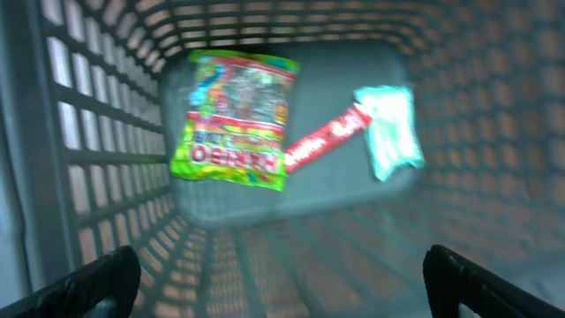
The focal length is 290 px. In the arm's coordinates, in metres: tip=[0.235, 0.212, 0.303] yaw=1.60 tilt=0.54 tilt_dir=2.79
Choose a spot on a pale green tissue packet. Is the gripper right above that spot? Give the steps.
Pale green tissue packet: pixel (395, 149)
Going straight down, the gripper lands at: (234, 193)
Error right in the picture ≈ 0.224 m
Error up in the picture ≈ 0.061 m
Picture right, in the arm's axes = (cos(yaw), sin(yaw)) = (cos(1.60), sin(1.60)) = (-0.029, 1.000)
Picture up, in the arm's axes = (-sin(yaw), cos(yaw)) = (-1.000, -0.029)
Move = error right × picture right + error up × picture up = 0.224 × (-0.029, 1.000) + 0.061 × (-1.000, -0.029) = (-0.067, 0.222) m
Goal = tip + move = (0.235, 0.212) + (-0.067, 0.222) = (0.168, 0.434) m
Distance to move = √((-0.067)² + 0.222²) = 0.232 m
Lined up (within 0.02 m)? 0.232 ≥ 0.02, so no
